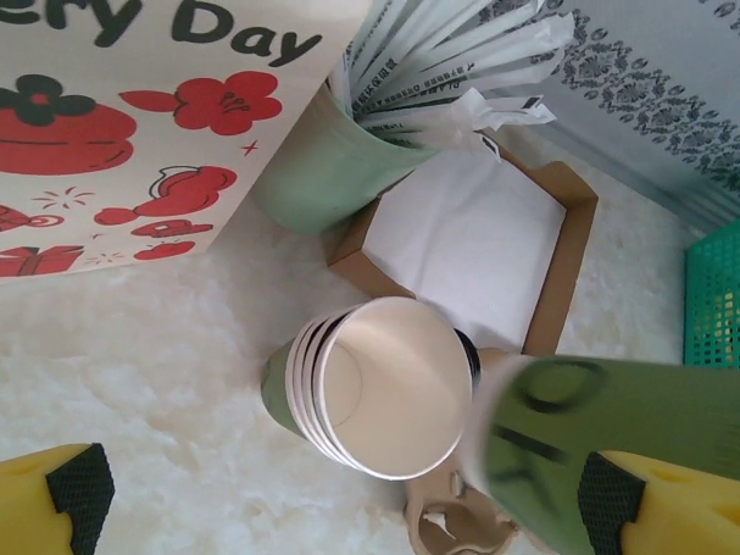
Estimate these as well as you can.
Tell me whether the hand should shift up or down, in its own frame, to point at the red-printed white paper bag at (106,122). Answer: up
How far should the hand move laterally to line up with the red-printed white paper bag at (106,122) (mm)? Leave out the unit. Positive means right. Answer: -82
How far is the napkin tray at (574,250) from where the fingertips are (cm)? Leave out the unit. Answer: 45.0
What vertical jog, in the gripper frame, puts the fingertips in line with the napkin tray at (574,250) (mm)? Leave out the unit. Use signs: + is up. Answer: -94
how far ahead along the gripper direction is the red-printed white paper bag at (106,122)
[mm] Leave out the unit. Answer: 102
